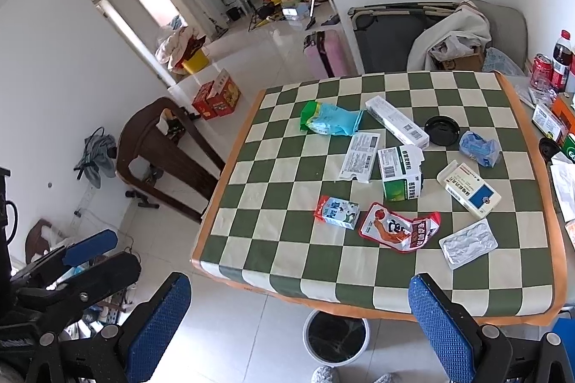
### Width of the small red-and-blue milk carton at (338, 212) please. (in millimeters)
Roughly 56 mm.

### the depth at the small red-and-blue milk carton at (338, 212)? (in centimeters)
Roughly 53.1 cm.

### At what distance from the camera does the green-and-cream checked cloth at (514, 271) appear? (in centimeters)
Roughly 35.1 cm.

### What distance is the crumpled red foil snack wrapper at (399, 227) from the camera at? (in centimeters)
Roughly 48.4 cm.

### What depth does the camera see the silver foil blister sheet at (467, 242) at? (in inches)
Roughly 16.4 in.

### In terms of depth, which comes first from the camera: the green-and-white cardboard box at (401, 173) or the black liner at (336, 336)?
The green-and-white cardboard box.

